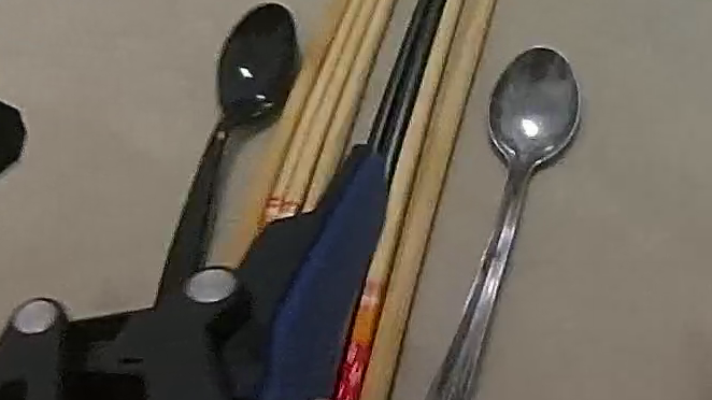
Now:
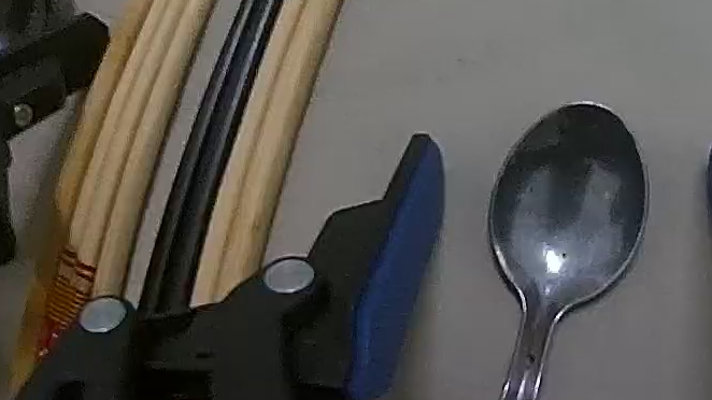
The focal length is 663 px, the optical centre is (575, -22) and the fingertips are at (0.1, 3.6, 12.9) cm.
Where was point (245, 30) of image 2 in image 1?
[408, 60]
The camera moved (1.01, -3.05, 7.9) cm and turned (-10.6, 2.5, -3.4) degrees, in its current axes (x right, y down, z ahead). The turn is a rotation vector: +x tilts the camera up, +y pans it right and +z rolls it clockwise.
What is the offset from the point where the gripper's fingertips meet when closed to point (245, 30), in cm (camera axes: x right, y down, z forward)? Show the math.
Same point in image 1: (408, 60)
Lens distortion: too large to triangulate
Estimated depth ~ 13.7 cm
Right of the camera ~ -7.5 cm
Down from the camera ~ 1.2 cm
Offset = (right, down, depth) - fingertips = (-7.5, 1.2, 13.7) - (0.1, 3.6, 12.9) = (-7.6, -2.4, 0.8) cm
Would closing now pinch that exact spot? no
